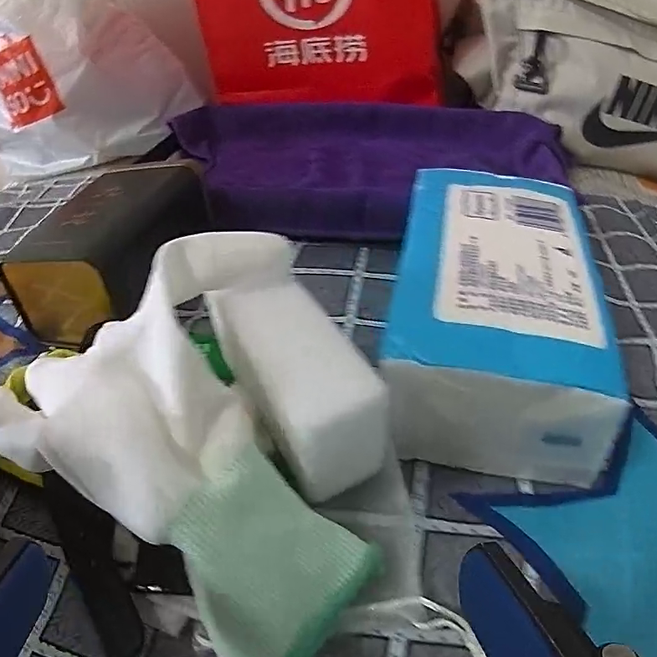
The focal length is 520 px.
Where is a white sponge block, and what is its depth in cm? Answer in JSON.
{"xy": [315, 391], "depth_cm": 15.0}
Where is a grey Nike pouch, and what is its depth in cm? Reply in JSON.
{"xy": [649, 100], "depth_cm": 29.4}
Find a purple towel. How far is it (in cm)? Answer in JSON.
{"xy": [286, 167], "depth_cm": 40.3}
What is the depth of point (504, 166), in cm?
34.2
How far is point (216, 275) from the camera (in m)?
0.165
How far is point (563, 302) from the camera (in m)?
0.164
